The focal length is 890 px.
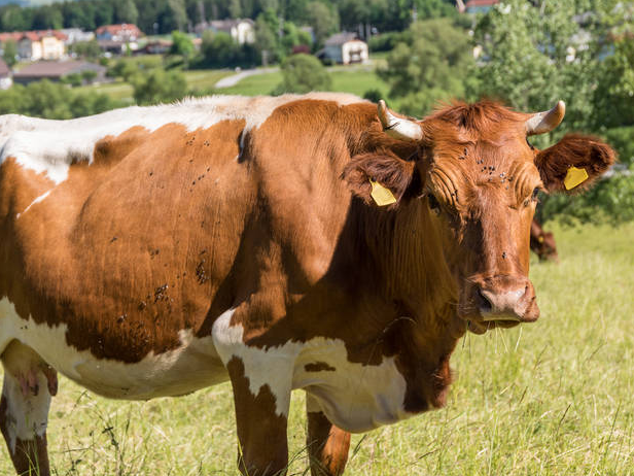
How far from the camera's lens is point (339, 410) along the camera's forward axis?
15.5 feet

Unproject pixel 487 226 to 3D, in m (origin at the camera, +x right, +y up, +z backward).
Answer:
(0.72, 0.05, -3.82)

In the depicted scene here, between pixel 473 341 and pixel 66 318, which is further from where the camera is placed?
pixel 473 341

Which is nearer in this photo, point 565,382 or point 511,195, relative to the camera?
point 511,195

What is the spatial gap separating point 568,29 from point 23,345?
28.9 metres

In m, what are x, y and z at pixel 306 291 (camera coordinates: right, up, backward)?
(-0.05, -0.26, -4.31)

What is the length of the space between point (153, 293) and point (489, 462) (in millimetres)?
2212

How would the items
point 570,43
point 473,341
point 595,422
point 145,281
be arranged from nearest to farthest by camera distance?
1. point 145,281
2. point 595,422
3. point 473,341
4. point 570,43

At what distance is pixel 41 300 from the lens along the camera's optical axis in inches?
193

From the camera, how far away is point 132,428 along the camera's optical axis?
687 centimetres

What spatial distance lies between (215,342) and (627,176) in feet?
74.3

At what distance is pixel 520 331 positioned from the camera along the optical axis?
7.64 meters

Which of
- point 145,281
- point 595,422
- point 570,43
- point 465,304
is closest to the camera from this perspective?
point 465,304

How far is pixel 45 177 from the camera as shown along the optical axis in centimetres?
514

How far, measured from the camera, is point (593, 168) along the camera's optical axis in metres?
4.42

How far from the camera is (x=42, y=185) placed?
5.10 m

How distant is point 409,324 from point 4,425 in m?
2.93

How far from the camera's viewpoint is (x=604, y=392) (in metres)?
6.46

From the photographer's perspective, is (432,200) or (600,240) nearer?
(432,200)

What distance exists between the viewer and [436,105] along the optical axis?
4577 millimetres

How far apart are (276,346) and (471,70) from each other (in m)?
29.6

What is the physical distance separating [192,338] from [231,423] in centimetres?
260

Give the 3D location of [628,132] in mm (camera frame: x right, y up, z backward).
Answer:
(9512, 3216, -27809)
